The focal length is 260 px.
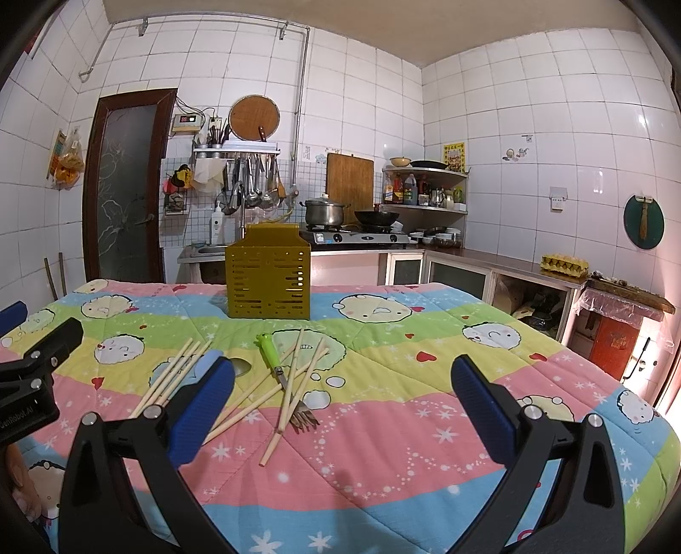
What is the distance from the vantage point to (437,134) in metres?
2.161

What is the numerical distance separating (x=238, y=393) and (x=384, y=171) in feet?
7.329

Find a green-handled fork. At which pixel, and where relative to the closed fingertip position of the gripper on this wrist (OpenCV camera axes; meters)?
(281, 375), offset (-0.068, 0.071, 0.146)

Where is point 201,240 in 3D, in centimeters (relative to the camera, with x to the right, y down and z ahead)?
(-94.0, -26.0, 156.9)

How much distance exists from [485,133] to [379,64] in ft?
3.951

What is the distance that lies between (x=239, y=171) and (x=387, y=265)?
1.146 meters

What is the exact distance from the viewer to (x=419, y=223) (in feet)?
7.821

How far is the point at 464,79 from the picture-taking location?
67.22 inches

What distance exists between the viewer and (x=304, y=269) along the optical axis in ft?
1.470

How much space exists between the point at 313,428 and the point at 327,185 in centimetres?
190.7

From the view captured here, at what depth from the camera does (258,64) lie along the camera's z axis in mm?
1406

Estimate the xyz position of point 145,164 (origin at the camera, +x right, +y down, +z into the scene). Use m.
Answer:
(-1.298, -0.763, 1.255)

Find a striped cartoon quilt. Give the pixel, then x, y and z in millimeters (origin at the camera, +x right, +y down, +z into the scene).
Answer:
(426, 341), at (125, 91, 366)

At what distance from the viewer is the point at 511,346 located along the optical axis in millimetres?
322

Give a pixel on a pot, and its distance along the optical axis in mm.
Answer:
(324, 213), 1550 mm

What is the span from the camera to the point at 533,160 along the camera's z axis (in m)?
1.401

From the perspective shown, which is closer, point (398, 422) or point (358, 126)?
point (398, 422)

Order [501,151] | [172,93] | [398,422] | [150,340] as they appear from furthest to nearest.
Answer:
1. [501,151]
2. [172,93]
3. [150,340]
4. [398,422]

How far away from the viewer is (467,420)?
0.204 meters

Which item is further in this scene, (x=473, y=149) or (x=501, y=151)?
(x=473, y=149)
